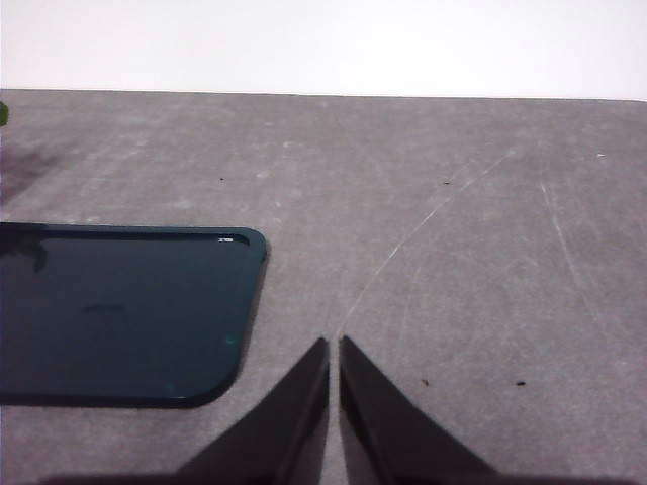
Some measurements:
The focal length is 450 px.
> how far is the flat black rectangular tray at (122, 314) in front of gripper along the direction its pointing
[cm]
Around 15.2 cm to go.
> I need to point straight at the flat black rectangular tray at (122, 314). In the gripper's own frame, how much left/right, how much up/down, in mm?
Move the gripper 134 mm to the left and 78 mm down.
